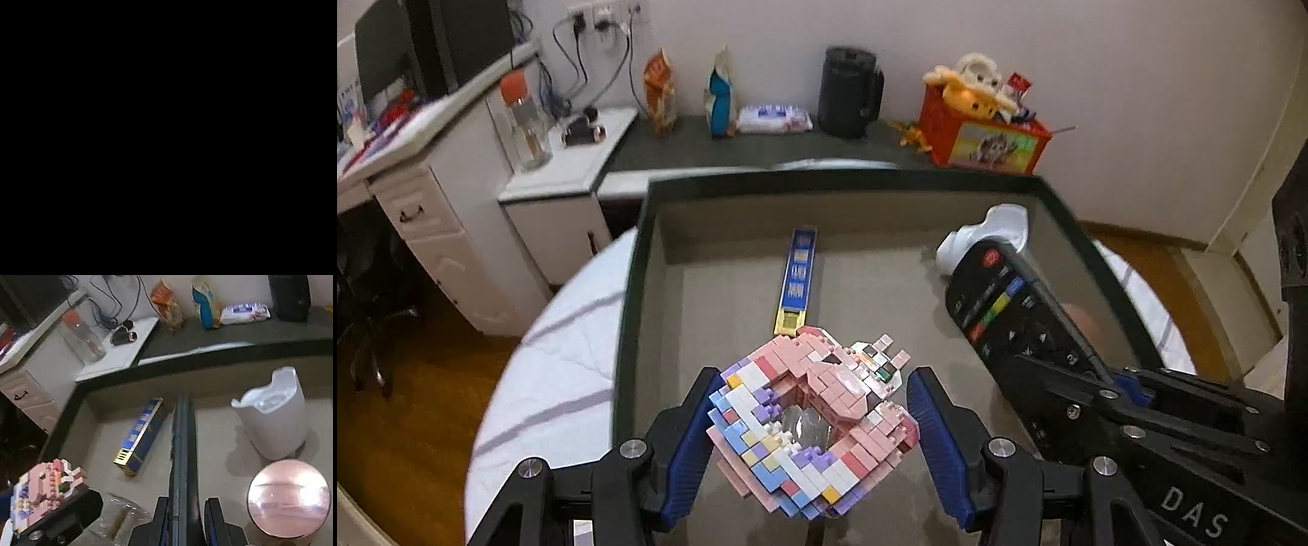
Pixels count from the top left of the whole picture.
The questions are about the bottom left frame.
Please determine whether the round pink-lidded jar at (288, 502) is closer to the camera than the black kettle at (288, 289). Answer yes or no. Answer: yes
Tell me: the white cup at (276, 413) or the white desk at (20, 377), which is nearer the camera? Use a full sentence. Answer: Looking at the white cup at (276, 413) and the white desk at (20, 377), the camera sits closer to the white cup.
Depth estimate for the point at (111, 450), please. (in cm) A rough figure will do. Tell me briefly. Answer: The point at (111, 450) sits 26 centimetres from the camera.
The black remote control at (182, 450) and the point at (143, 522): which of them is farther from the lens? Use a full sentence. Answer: Between the point at (143, 522) and the black remote control at (182, 450), the one that lies farther from the camera is the point at (143, 522).
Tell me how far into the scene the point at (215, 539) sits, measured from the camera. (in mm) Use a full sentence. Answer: The range from the camera to the point at (215, 539) is 80 millimetres.
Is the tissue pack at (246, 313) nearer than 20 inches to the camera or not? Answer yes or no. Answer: no
